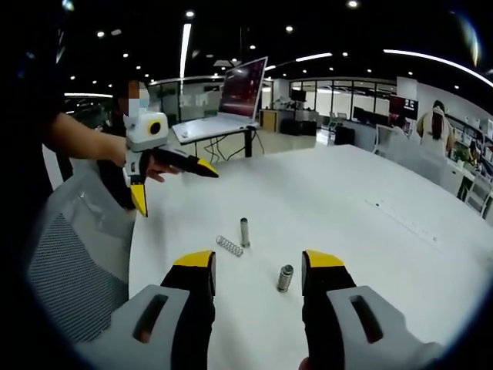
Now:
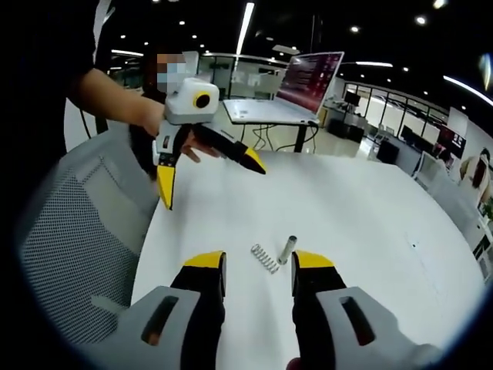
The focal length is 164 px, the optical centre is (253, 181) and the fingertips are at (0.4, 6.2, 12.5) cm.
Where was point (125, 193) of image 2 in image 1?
[106, 225]
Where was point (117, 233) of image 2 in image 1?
[105, 264]
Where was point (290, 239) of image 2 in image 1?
[241, 221]
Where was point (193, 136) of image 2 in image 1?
[154, 160]
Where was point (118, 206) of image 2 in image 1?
[103, 235]
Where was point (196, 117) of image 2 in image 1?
[152, 142]
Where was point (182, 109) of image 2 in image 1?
[140, 138]
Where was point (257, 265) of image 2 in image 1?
[225, 253]
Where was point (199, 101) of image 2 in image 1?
[153, 128]
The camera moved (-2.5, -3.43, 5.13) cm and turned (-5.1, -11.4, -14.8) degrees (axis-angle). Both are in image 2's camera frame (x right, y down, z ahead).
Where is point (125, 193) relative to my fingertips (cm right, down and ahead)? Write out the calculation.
Match in image 1: (106, 225)
Lens distortion: too large to triangulate
Depth by eye ≈ 22.2 cm
Right of the camera ≈ -22.3 cm
Down from the camera ≈ 2.0 cm
From the fingertips = (right, down, depth) - fingertips = (-22.3, 2.0, 22.2) - (0.4, 6.2, 12.5) = (-22.7, -4.2, 9.7) cm
Between the fingers? no
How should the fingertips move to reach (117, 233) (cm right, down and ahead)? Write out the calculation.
Match in image 1: (105, 264)
Lens distortion: too large to triangulate
Depth by eye ≈ 18.0 cm
Right of the camera ≈ -21.3 cm
Down from the camera ≈ 8.2 cm
From the fingertips = (right, down, depth) - fingertips = (-21.3, 8.2, 18.0) - (0.4, 6.2, 12.5) = (-21.7, 2.0, 5.5) cm
Between the fingers? no
